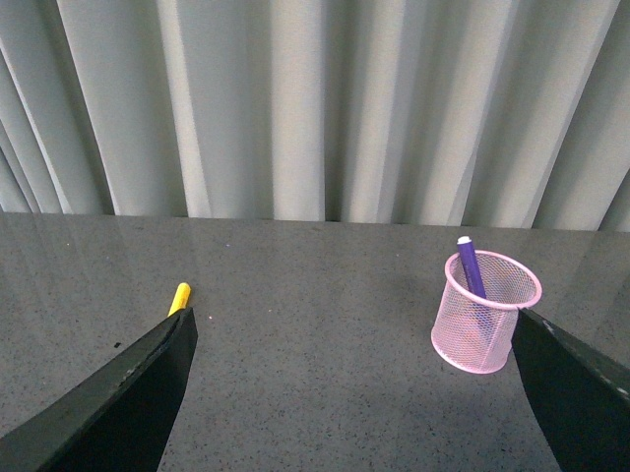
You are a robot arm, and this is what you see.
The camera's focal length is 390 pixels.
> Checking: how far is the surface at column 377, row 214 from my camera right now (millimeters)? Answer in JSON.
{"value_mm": 661}
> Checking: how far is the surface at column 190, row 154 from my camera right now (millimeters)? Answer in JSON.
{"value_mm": 604}
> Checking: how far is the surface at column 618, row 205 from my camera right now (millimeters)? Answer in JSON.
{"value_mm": 675}
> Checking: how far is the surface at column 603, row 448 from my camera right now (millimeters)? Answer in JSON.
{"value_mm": 72}
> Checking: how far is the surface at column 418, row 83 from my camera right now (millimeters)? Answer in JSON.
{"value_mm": 575}
